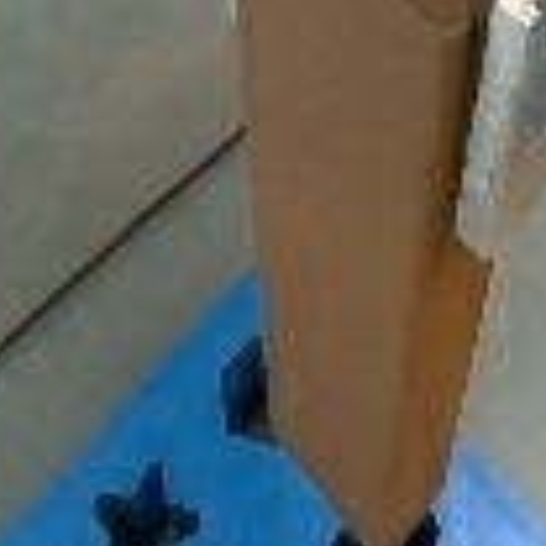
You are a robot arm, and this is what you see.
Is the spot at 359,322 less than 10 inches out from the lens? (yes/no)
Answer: yes
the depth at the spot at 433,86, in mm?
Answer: Roughly 116 millimeters.
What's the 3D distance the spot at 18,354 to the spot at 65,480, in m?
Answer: I get 0.106 meters.
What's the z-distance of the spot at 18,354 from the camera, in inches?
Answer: About 17.3 inches from the camera.
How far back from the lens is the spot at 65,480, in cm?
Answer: Looks like 35.0 centimeters.
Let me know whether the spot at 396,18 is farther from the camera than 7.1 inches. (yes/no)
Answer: no
